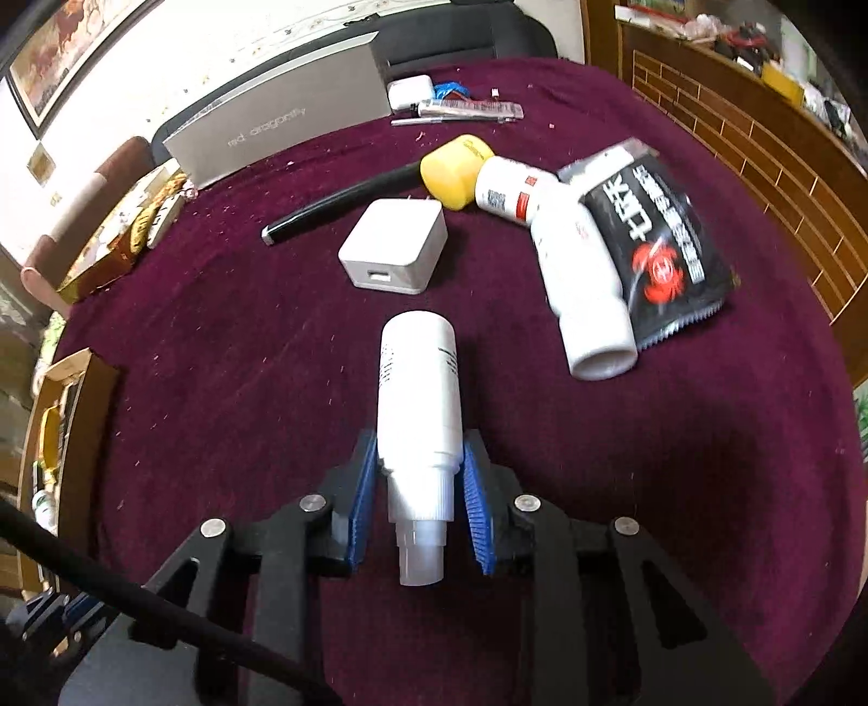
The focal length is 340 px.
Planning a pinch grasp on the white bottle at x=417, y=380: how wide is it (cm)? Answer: 2.8 centimeters
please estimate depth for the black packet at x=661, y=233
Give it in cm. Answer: 11.2 centimeters
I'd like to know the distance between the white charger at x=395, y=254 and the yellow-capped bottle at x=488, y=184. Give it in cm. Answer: 6.6 centimeters
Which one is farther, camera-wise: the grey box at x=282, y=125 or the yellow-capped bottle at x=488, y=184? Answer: the grey box
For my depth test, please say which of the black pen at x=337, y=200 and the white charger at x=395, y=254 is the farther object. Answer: the black pen
